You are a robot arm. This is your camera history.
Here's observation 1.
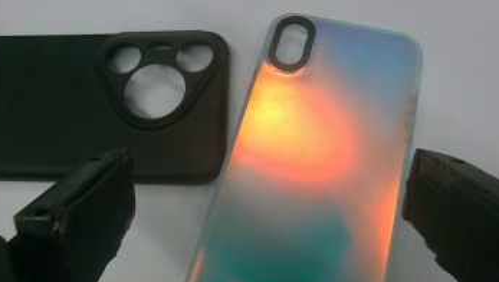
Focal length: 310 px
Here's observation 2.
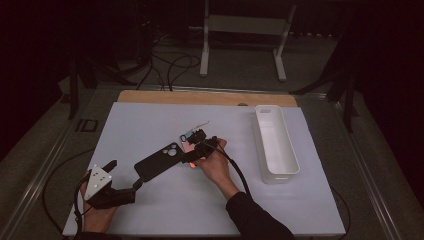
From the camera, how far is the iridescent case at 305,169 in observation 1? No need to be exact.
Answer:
5 inches
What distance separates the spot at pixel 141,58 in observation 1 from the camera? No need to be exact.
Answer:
6 inches
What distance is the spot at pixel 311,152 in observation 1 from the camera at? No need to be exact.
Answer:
5 inches
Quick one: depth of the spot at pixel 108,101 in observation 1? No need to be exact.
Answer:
6 inches
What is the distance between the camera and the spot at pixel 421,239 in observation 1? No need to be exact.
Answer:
5 inches
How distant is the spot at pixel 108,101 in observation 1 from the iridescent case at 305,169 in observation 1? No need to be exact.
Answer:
4 inches
